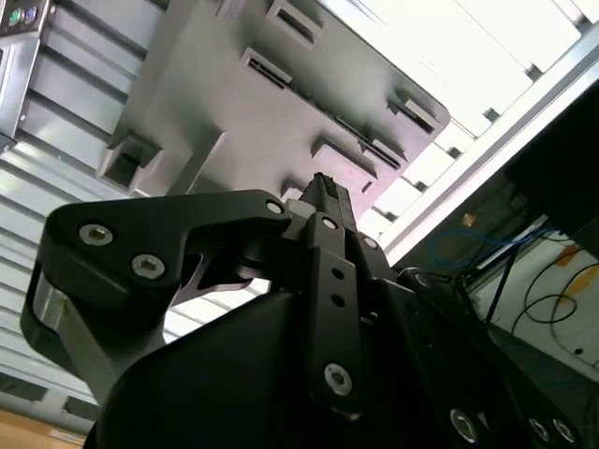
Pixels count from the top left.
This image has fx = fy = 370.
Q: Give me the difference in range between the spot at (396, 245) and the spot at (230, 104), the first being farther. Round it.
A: By about 0.08 m.
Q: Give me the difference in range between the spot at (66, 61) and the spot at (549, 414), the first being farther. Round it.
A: By about 0.19 m.
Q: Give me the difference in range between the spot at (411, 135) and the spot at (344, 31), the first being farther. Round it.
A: By about 0.04 m.
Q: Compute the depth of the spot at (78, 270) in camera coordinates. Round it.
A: About 0.07 m from the camera.
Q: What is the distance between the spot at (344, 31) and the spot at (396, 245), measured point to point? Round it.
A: Estimated: 0.20 m.
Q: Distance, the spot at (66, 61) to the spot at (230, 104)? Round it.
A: About 0.13 m, straight-line.
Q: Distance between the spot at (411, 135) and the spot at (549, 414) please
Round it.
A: roughly 0.24 m
